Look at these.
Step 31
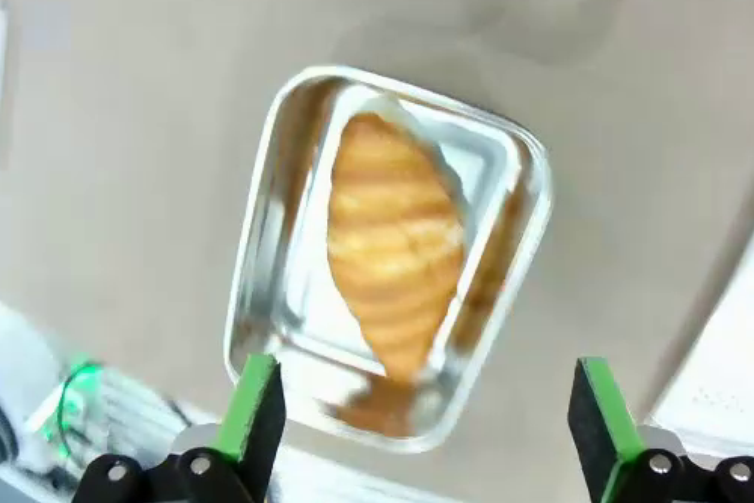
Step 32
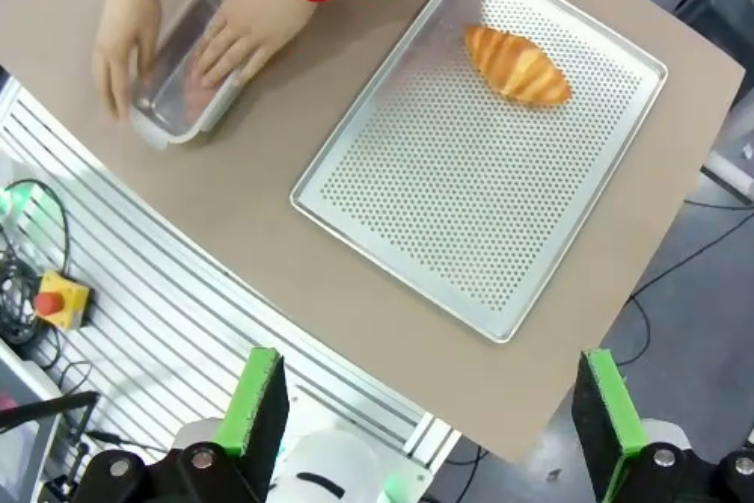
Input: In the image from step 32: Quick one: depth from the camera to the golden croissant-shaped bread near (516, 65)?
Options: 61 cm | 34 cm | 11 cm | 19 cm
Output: 61 cm
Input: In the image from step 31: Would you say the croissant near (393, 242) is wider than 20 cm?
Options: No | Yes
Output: No
